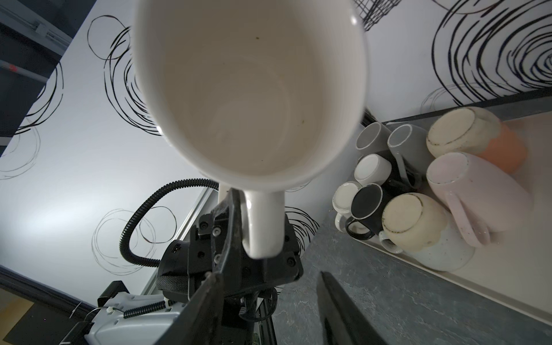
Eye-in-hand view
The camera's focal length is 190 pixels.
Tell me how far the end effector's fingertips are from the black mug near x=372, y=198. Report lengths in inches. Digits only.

13.8

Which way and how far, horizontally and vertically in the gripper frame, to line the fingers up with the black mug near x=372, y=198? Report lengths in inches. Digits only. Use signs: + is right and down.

[8.1, 5.0]

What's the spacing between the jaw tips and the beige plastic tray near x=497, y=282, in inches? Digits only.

13.6

